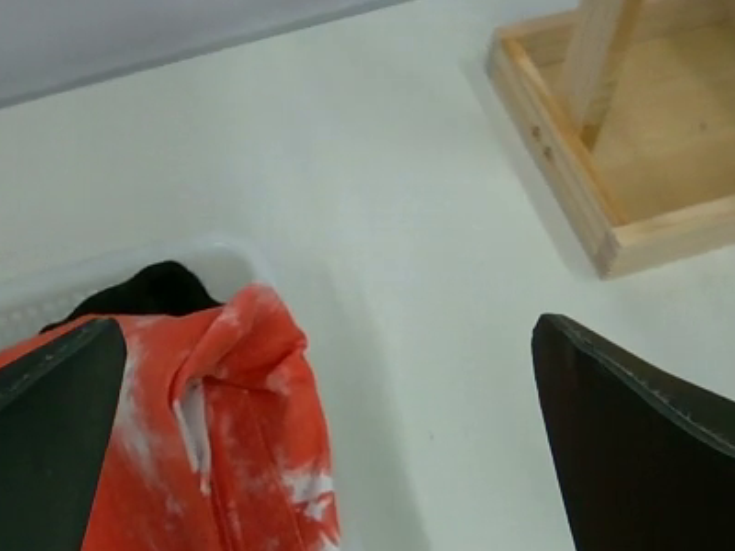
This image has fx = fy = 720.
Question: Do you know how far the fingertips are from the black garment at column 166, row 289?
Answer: About 0.284 meters

